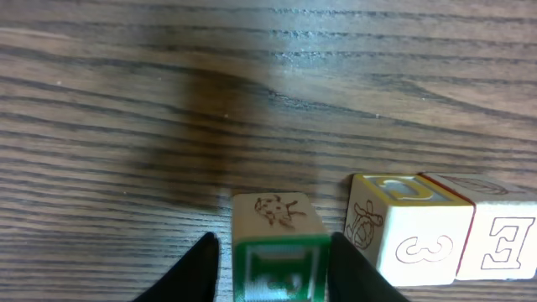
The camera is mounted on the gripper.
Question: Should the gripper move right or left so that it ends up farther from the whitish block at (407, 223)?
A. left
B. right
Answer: A

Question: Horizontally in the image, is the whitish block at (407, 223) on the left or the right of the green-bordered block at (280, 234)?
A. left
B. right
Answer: B

